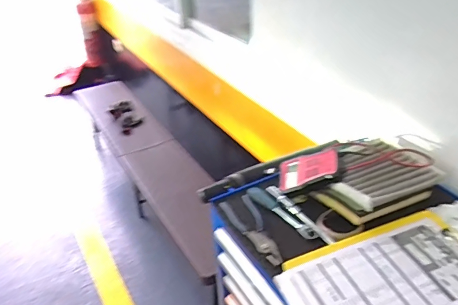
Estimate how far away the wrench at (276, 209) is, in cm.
87.6
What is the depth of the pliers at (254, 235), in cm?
84.0
